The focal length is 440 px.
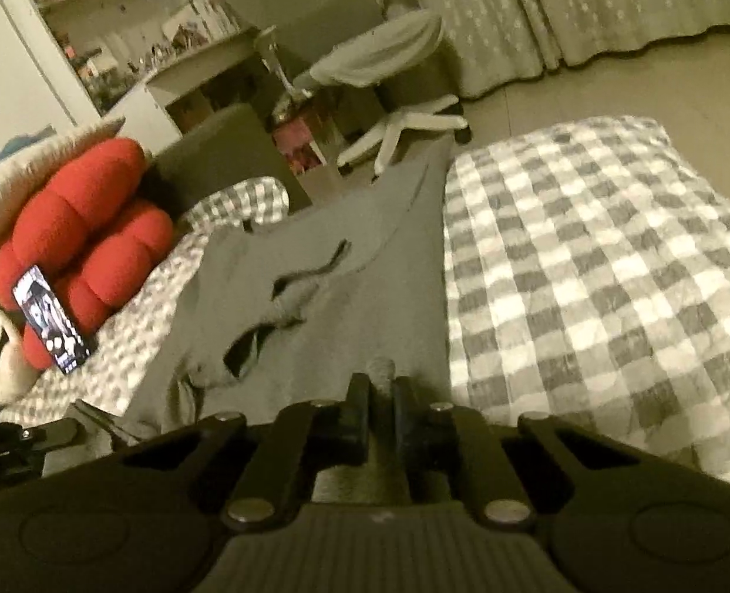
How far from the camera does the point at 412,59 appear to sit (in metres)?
1.17

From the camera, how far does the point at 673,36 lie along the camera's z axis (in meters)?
1.21

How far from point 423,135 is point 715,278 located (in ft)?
4.92

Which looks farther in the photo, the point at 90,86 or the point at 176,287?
the point at 90,86

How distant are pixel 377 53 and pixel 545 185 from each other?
3.487 feet

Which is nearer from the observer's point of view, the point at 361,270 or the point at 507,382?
the point at 507,382

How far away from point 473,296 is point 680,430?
131 millimetres

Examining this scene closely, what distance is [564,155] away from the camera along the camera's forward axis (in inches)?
11.18

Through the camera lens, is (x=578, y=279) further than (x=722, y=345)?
Yes

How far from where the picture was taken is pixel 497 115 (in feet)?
4.62

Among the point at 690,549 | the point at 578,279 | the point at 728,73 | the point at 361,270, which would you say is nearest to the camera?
the point at 690,549

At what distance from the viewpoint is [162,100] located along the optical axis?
109.1 centimetres

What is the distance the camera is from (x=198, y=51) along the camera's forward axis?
1149 mm

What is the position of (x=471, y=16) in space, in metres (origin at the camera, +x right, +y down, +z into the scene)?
(0.402, -1.066, 1.383)

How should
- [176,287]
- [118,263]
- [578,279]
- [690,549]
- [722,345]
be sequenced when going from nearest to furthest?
[690,549]
[722,345]
[578,279]
[176,287]
[118,263]

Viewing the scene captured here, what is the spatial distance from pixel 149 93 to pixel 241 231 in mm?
920

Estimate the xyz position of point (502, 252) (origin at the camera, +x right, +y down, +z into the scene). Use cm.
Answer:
(8.0, -2.5, 24.4)

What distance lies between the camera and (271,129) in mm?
1794

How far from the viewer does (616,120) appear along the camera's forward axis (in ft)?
0.98

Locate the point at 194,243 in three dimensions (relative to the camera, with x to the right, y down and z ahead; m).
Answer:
(-0.260, -0.078, 0.627)

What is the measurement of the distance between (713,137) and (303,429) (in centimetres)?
119.2

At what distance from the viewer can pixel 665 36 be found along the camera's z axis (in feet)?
3.75

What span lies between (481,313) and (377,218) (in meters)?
0.15
